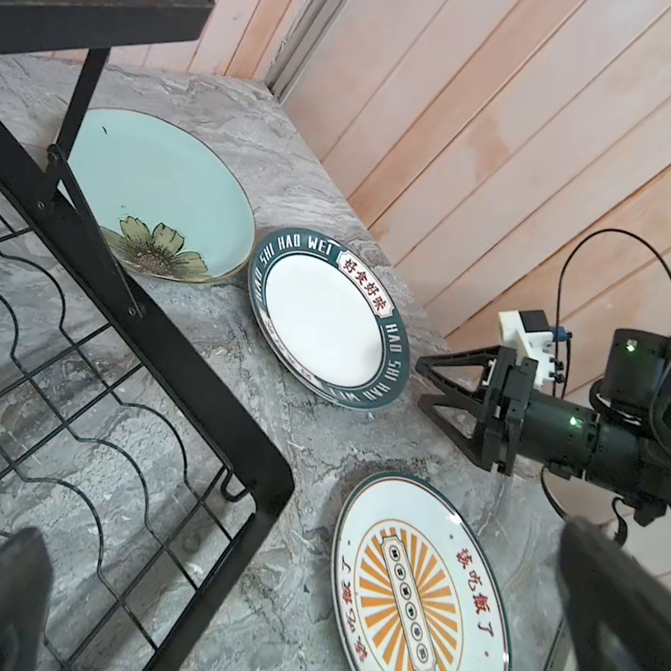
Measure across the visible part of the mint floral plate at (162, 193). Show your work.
Real span ≈ 19.4 cm
Edge pixels: (123, 109), (206, 282)
Span in the image = √((206 - 123)² + (282 - 109)²) = 192 px
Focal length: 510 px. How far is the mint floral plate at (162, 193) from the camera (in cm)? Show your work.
Distance from the camera = focal length × real span / span in the image = 510 × 19.4 / 192 = 51.5 cm
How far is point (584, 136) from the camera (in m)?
0.585
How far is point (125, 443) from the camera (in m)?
0.350
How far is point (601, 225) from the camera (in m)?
0.589
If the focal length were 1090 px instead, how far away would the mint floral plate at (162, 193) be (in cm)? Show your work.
Distance from the camera = focal length × real span / span in the image = 1090 × 19.4 / 192 = 110.1 cm
